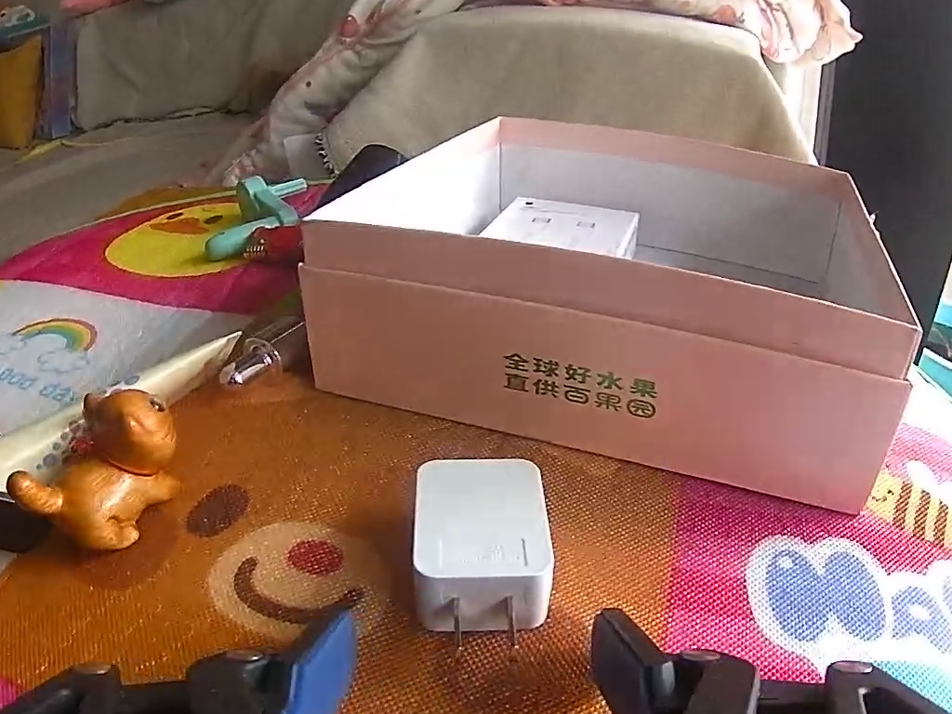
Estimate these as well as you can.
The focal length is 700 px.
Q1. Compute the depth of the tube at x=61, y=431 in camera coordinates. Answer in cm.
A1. Looks like 19.9 centimeters.

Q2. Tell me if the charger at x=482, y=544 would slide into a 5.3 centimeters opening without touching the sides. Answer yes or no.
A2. Yes

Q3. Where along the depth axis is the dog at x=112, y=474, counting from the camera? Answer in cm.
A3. That's 18.2 centimeters.

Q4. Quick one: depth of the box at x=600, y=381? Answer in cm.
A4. About 20.8 centimeters from the camera.

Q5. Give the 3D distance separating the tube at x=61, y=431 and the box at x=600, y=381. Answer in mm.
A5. Looks like 174 millimeters.

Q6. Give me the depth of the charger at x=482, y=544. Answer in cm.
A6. It's roughly 16.7 centimeters from the lens.

